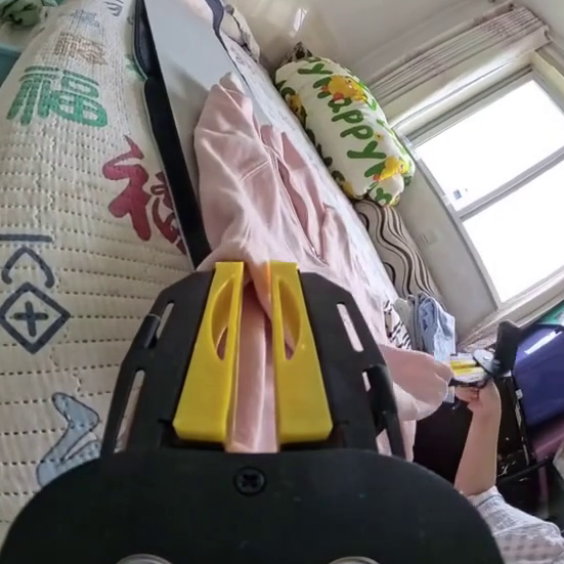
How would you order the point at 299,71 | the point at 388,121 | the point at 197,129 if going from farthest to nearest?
the point at 388,121, the point at 299,71, the point at 197,129

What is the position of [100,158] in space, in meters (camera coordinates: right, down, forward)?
(-0.141, -0.095, 0.182)

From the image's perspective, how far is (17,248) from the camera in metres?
0.113

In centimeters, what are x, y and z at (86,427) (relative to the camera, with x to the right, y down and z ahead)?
(-8.8, 7.0, 10.5)

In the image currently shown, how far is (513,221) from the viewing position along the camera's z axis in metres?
1.626

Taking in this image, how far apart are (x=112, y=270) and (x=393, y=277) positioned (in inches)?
60.93

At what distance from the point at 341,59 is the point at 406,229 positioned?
5.086 ft

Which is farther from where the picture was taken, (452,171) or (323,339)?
(452,171)

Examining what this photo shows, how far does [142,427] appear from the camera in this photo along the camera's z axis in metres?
0.060

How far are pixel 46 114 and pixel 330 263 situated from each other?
41.3 cm

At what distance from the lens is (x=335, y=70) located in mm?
1411

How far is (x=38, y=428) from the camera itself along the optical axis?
89mm

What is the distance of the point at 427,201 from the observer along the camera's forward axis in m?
1.782

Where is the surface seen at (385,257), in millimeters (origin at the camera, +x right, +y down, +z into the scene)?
(579, -129, 1549)

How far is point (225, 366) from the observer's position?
0.077 meters

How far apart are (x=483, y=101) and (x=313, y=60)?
1481mm

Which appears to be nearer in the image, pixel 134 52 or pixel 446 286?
pixel 134 52

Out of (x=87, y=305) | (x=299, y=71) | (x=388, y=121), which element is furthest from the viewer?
(x=388, y=121)

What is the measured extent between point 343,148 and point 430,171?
0.925 meters

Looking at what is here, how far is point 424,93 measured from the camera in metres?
1.665

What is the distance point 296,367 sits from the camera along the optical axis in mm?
79

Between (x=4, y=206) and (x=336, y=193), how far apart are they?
1197 millimetres

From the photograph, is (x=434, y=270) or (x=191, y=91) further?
(x=434, y=270)
